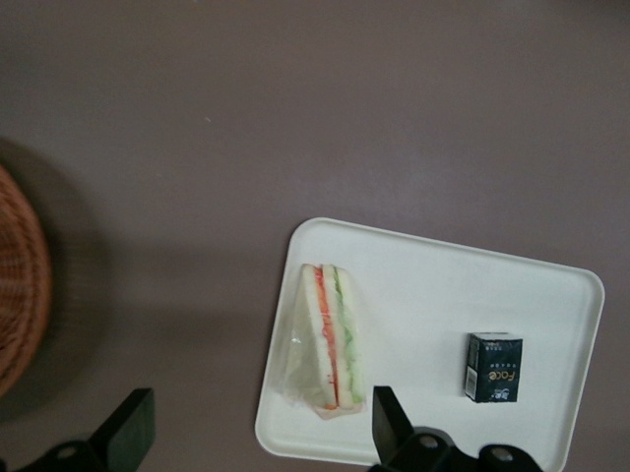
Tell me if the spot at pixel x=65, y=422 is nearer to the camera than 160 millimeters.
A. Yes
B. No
B.
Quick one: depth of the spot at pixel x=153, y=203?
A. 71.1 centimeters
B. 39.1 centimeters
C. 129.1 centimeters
B.
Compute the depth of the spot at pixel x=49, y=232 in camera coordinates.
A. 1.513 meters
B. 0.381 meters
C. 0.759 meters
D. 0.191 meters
B.
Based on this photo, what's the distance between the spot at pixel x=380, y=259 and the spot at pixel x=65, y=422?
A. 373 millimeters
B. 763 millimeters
A.
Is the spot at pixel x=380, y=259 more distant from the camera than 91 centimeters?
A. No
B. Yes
A.
